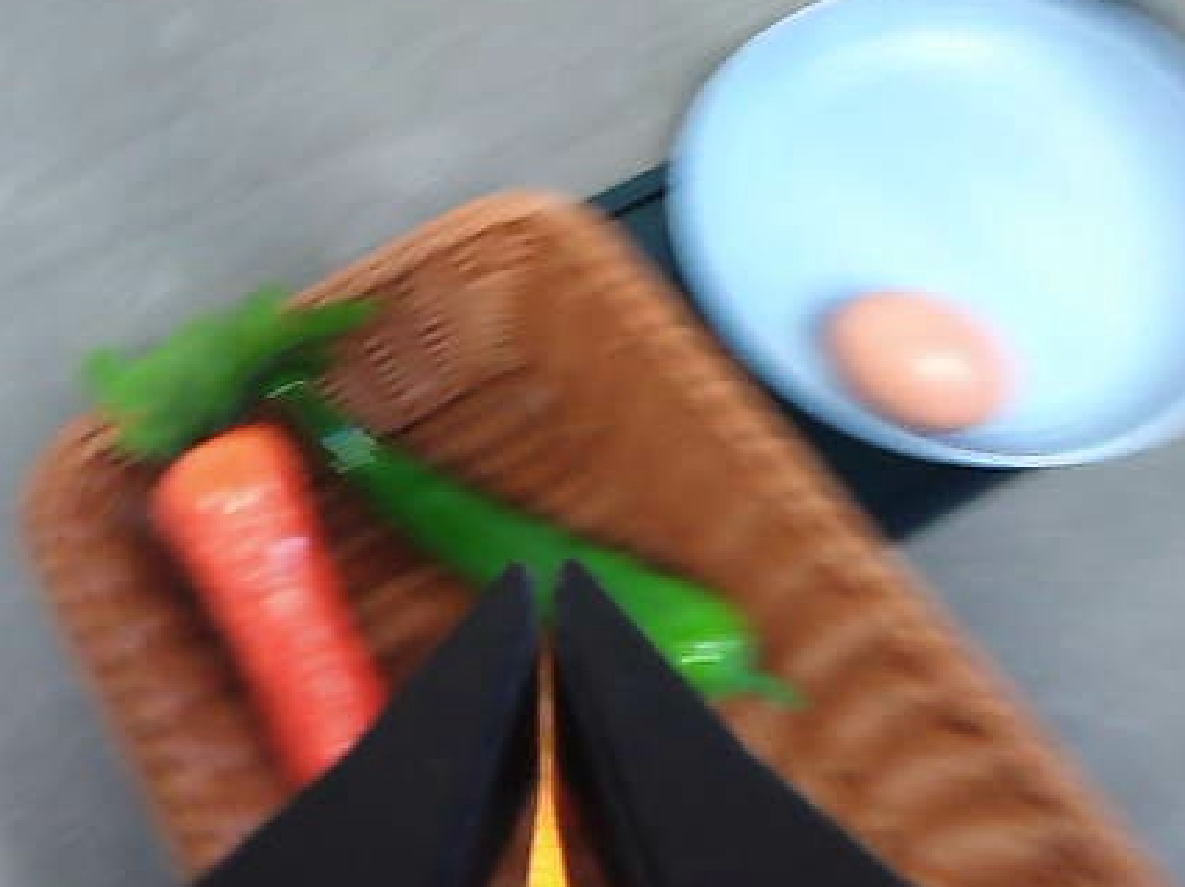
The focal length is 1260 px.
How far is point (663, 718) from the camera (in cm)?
9.3
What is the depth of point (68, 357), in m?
0.468
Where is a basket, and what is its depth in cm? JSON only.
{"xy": [535, 360], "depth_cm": 44.2}
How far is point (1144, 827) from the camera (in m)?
0.377
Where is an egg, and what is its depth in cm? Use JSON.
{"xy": [924, 362], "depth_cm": 41.2}
